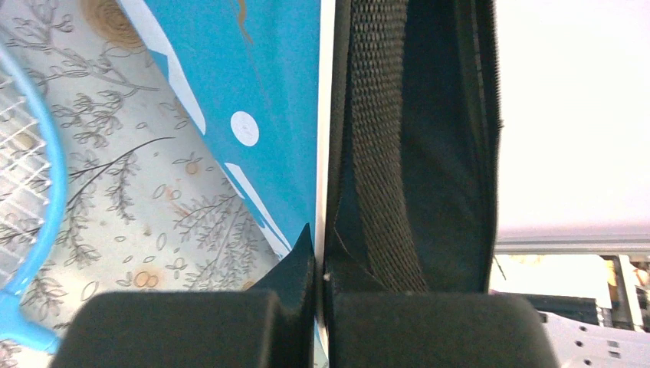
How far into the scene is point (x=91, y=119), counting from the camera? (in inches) ~7.3 in.
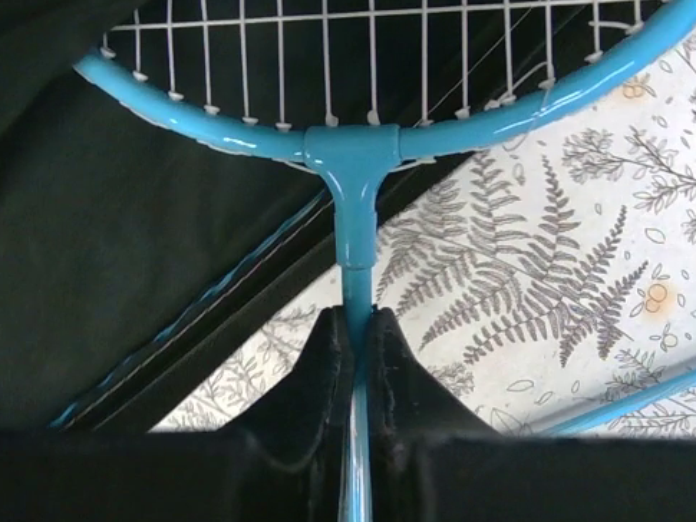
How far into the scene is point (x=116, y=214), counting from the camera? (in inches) ~10.4 in.
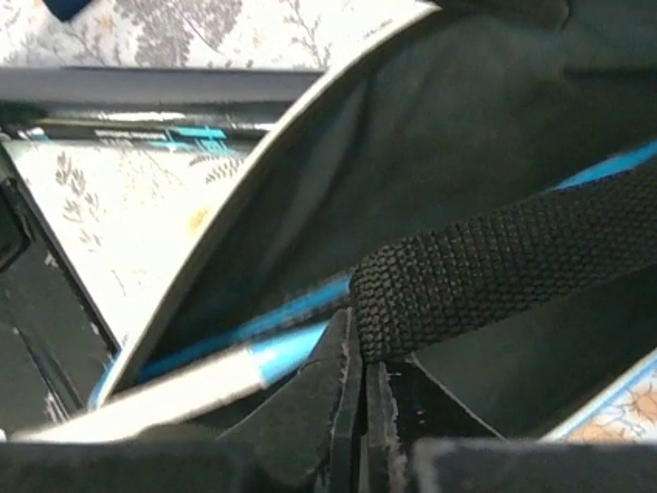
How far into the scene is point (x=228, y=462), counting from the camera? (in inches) ~1.3 in.
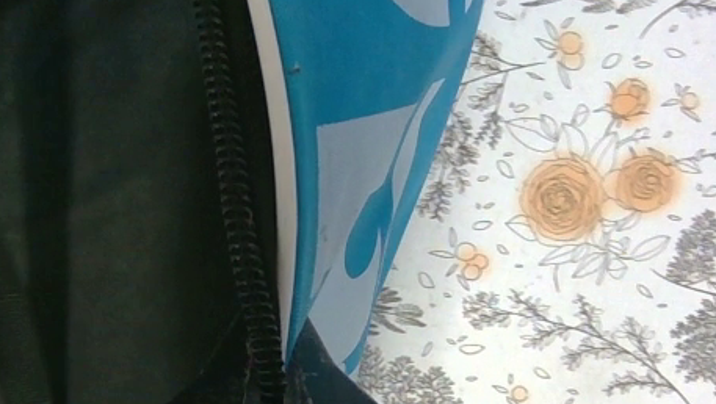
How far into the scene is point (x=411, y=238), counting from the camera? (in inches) ~12.4 in.
